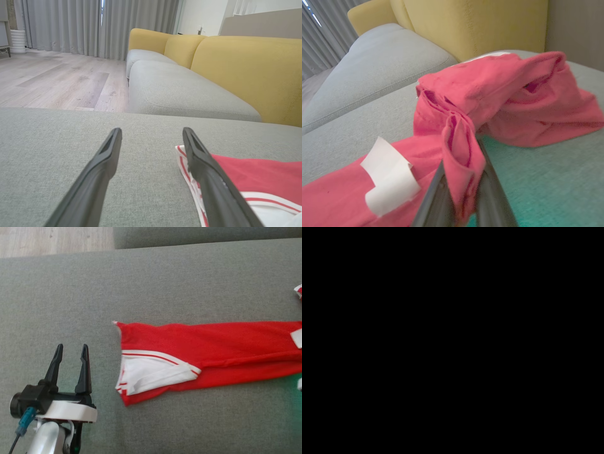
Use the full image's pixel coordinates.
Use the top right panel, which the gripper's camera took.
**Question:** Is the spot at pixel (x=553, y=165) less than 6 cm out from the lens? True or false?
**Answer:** false

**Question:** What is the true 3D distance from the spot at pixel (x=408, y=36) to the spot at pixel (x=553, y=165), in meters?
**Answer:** 0.989 m

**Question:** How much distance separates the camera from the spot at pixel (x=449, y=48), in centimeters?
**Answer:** 60.9 cm

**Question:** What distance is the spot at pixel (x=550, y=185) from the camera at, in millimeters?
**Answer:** 108 mm

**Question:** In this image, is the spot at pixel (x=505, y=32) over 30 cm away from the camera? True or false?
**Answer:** true

